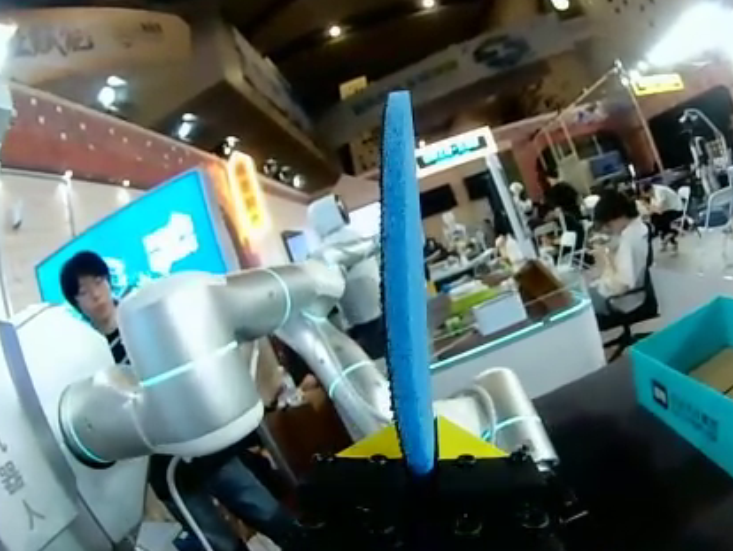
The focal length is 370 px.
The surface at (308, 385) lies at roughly 2.1 metres from the camera.
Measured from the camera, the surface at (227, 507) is 1.1 metres away.
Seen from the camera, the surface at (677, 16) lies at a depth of 3.0 metres.
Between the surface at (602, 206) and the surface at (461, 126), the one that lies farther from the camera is the surface at (461, 126).
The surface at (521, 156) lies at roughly 6.6 metres from the camera.
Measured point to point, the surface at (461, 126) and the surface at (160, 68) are 5.7 metres apart.
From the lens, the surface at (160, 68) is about 3.2 metres away.
